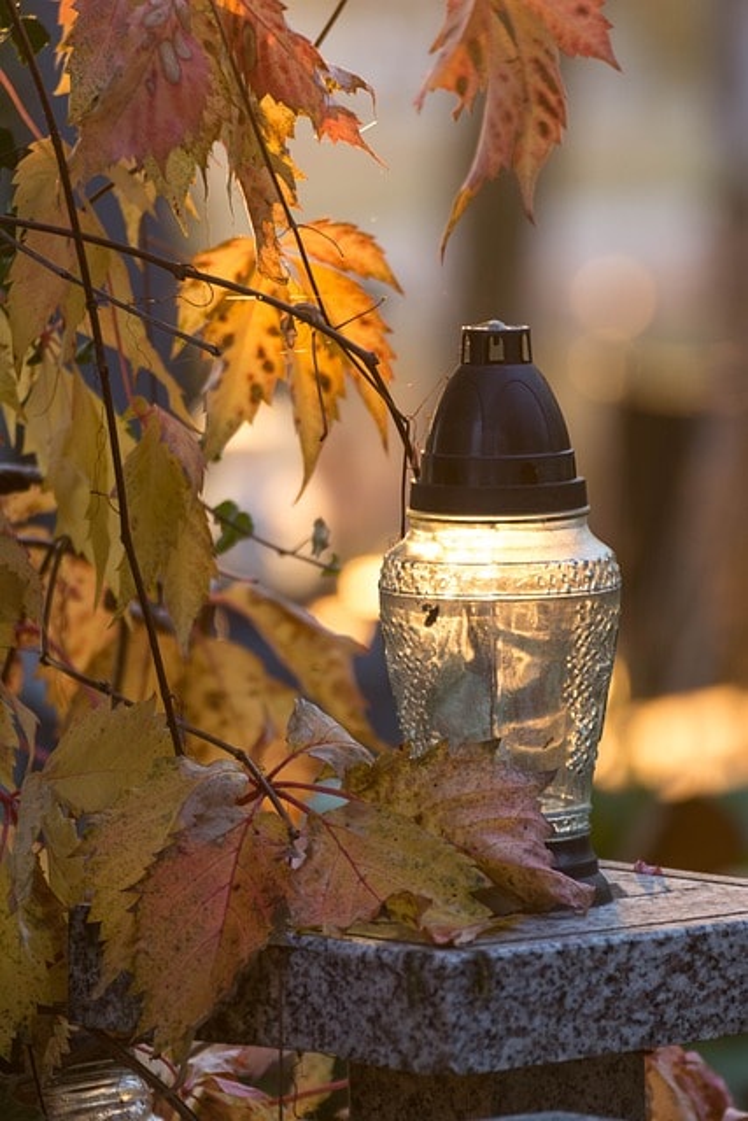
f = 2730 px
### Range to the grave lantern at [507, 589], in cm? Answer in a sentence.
The grave lantern at [507, 589] has a depth from the camera of 111.4 cm.

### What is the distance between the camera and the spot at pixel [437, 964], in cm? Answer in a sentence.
The camera is separated from the spot at pixel [437, 964] by 99.8 cm.

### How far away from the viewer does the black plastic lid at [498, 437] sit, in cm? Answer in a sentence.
In this image, the depth of the black plastic lid at [498, 437] is roughly 111.0 cm.

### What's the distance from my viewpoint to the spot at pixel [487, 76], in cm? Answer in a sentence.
The spot at pixel [487, 76] is at a depth of 118.3 cm.

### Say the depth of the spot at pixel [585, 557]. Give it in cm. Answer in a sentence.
The camera sees the spot at pixel [585, 557] at a depth of 112.6 cm.

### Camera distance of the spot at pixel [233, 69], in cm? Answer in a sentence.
From the viewpoint of this photo, the spot at pixel [233, 69] is 109.4 cm away.

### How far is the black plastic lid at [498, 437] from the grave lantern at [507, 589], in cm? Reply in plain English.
Straight-line distance, the black plastic lid at [498, 437] to the grave lantern at [507, 589]: 6.2 cm.

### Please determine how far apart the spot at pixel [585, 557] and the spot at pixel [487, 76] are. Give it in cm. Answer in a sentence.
The spot at pixel [585, 557] and the spot at pixel [487, 76] are 21.9 cm apart.

